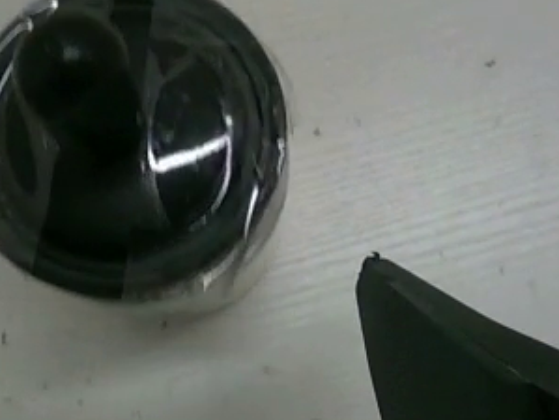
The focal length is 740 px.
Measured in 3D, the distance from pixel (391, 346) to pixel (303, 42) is 14 cm.
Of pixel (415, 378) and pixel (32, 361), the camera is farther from pixel (32, 361).
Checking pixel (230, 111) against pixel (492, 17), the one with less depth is pixel (230, 111).
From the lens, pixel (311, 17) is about 25 cm away.
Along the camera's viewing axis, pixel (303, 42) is 25 cm out.
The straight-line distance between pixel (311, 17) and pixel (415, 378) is 16 cm.
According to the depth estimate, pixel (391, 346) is 13 cm from the camera.
